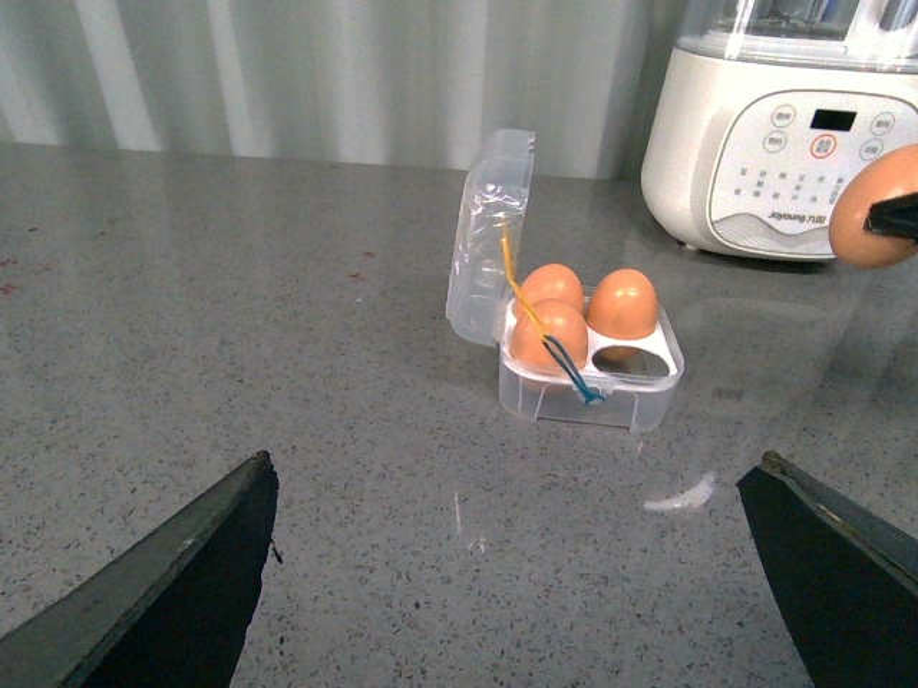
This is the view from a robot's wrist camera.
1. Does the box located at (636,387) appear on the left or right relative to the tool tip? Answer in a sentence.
For alignment with the box located at (636,387), the direction of travel is right.
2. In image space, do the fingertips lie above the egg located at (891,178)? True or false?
False.
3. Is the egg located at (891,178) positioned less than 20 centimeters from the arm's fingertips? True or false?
False.
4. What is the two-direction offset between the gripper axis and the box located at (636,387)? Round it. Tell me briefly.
Move 9 centimeters right and 10 centimeters down.
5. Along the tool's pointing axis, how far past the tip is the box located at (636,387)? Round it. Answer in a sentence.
Measured along the approach axis, the fingertips are short of the box located at (636,387) by 18 centimeters.
